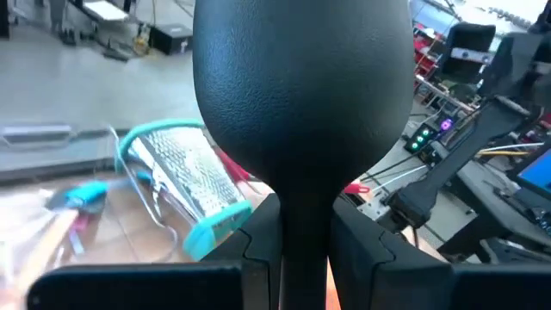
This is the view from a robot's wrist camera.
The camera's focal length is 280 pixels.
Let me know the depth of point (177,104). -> 243.0 centimetres
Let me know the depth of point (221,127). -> 8.3 centimetres
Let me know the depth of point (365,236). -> 7.1 centimetres
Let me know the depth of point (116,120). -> 192.5 centimetres
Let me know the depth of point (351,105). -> 7.6 centimetres
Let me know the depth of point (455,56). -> 31.8 centimetres
